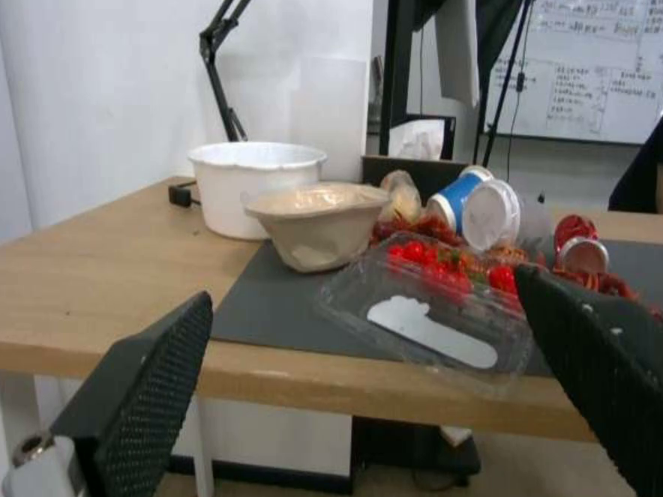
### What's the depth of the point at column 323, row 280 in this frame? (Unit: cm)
44.8 centimetres from the camera.

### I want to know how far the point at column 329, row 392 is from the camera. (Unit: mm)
Roughly 296 millimetres.

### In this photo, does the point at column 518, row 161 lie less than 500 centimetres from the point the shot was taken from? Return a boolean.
True

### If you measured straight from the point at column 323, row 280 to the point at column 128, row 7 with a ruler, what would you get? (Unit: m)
approx 0.774 metres

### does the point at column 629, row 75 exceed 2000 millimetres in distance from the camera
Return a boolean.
True

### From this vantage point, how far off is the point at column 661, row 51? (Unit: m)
That's 2.381 metres.

